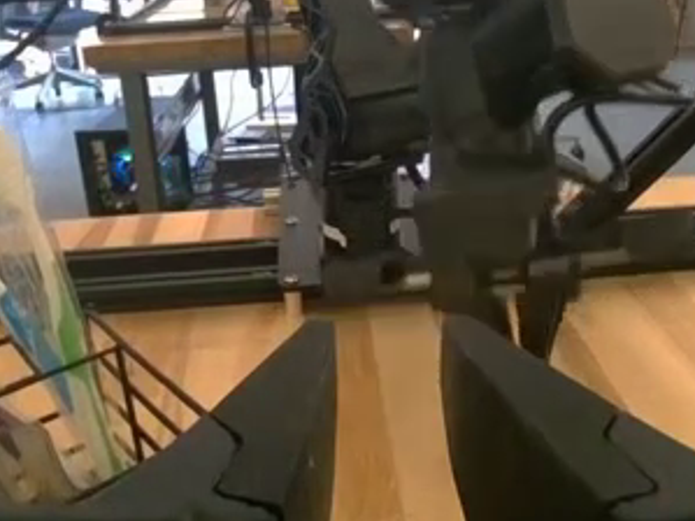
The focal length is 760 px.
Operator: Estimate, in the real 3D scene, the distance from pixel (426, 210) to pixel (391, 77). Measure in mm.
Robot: ~176 mm
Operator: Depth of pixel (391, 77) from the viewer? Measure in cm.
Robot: ~49.0 cm
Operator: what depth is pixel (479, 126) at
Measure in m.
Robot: ~0.357 m
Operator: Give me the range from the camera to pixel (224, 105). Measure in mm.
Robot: ~2836 mm
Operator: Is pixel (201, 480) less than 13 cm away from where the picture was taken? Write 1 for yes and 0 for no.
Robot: 1
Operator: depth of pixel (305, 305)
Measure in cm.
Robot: ~53.7 cm
